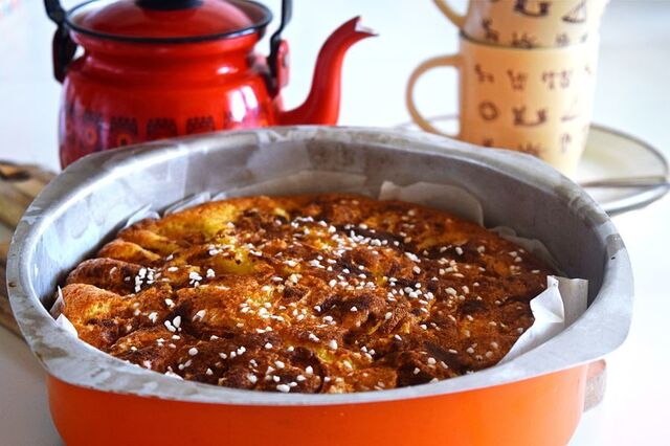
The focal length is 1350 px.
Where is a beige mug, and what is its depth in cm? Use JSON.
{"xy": [521, 97], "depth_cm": 80.6}
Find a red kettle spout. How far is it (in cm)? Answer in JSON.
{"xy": [327, 77], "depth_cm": 78.4}
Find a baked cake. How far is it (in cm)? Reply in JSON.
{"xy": [305, 294], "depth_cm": 65.8}
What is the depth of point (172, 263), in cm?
69.0
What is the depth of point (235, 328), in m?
0.63
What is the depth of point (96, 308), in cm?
65.1
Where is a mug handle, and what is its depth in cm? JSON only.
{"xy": [412, 83], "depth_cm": 86.0}
